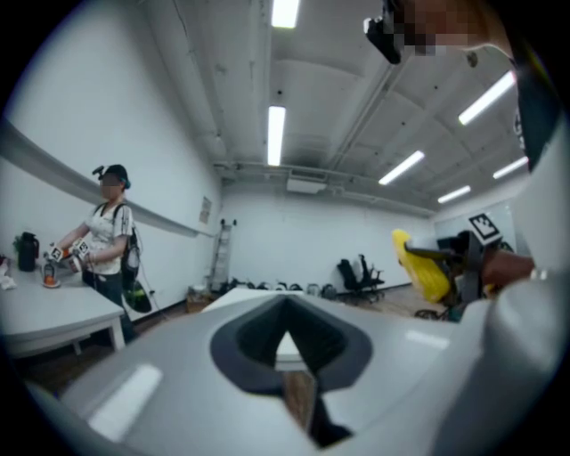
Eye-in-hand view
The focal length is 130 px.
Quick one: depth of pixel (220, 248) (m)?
3.17

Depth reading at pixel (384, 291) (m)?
3.33

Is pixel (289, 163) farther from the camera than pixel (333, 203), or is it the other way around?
pixel (333, 203)

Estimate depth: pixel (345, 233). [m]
3.73

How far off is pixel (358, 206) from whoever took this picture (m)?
4.02

